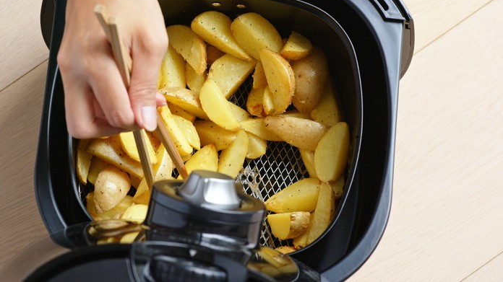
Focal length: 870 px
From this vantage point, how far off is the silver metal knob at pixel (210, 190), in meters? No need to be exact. That's 0.56 meters.
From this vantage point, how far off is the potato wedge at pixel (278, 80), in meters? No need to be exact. That's 0.79 meters.
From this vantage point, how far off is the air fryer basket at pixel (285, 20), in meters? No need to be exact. That's 0.82 meters.
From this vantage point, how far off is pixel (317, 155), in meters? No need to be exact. That's 0.78 meters.
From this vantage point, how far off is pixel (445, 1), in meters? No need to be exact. That's 0.94 meters.
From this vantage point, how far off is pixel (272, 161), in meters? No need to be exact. That's 0.83 meters.
